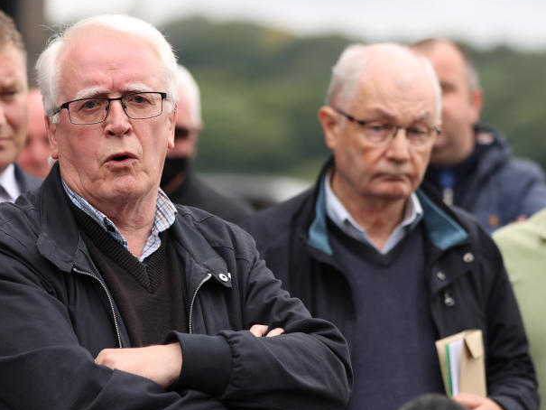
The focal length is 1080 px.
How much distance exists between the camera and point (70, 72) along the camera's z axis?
2822mm

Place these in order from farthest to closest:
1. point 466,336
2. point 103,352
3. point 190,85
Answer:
point 190,85, point 466,336, point 103,352

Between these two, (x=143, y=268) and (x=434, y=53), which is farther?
(x=434, y=53)

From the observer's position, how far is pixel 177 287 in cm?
277

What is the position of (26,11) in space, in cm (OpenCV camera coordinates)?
(-418, -328, 1842)

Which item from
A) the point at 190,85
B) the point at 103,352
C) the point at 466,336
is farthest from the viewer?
the point at 190,85

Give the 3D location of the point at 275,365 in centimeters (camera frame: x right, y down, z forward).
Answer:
(1, 39, 261)

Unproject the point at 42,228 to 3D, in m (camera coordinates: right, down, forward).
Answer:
(-0.58, 0.06, 2.70)

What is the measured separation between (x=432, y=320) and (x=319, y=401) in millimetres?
1101

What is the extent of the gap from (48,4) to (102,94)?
16802mm

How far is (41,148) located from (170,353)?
12.1 ft

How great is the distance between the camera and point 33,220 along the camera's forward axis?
2.73 m

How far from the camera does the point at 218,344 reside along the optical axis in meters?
2.58

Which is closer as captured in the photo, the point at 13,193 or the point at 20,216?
the point at 20,216

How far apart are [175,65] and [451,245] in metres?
1.35

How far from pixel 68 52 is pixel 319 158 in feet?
209

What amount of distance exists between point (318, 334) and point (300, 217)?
44.6 inches

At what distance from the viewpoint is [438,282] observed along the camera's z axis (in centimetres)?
375

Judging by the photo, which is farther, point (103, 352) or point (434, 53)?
point (434, 53)

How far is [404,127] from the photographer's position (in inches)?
156

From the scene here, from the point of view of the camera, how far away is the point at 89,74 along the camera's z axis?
2803 millimetres

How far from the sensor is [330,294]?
3.73 metres

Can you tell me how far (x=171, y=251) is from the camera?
2852 mm
